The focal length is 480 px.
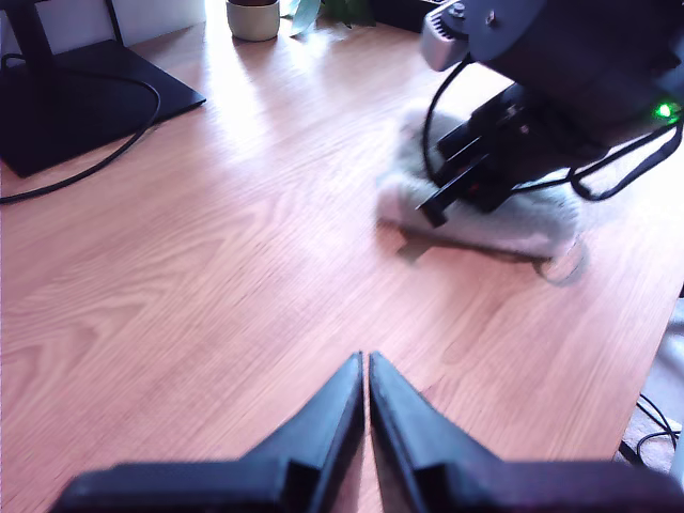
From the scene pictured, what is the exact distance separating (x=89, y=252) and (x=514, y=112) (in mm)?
294

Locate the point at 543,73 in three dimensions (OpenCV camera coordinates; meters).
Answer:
(0.088, -0.085, 0.220)

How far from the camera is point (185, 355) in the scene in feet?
0.933

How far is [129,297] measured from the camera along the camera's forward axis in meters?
0.311

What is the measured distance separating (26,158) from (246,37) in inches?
11.99

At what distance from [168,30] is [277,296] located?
453 millimetres

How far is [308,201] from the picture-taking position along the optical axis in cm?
39.1

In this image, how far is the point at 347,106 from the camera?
1.646 feet

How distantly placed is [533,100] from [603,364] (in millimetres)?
165

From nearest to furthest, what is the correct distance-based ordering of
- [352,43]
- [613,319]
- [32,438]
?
[32,438]
[613,319]
[352,43]

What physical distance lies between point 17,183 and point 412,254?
0.314 meters

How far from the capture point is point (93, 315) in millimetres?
300

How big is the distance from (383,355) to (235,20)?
0.476 m

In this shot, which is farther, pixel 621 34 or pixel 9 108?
pixel 9 108

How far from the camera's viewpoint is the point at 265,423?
0.846 feet

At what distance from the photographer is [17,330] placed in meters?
0.289

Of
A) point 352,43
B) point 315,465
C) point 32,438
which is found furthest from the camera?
point 352,43

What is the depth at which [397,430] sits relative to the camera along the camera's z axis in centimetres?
8.9

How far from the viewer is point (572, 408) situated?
10.90 inches

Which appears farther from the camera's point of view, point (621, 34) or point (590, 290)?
point (590, 290)

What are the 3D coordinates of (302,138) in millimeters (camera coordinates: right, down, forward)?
(-44, -117, 454)

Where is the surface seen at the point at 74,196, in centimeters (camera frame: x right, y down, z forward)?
(-21.3, -5.1, 37.7)
